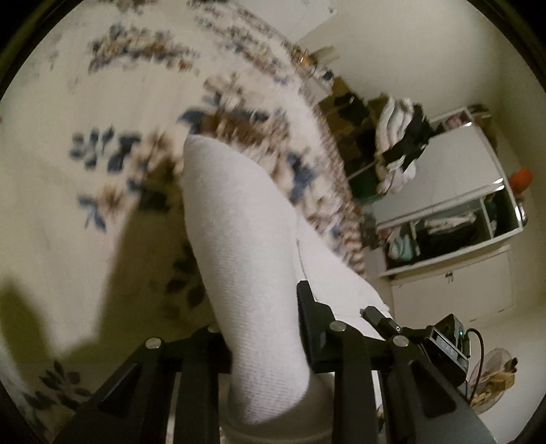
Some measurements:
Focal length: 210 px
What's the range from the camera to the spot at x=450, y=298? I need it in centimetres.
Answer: ~204 centimetres
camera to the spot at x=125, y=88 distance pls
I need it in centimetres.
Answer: ~17 centimetres
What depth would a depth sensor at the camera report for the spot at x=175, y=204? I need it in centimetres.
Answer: ~20 centimetres
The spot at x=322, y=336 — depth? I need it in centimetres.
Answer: ~8 centimetres
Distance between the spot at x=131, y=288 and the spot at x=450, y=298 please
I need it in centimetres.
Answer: ~328 centimetres
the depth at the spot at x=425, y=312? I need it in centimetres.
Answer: ~226 centimetres
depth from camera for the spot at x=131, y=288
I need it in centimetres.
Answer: ~15 centimetres
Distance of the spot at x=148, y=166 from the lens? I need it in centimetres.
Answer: ~19 centimetres
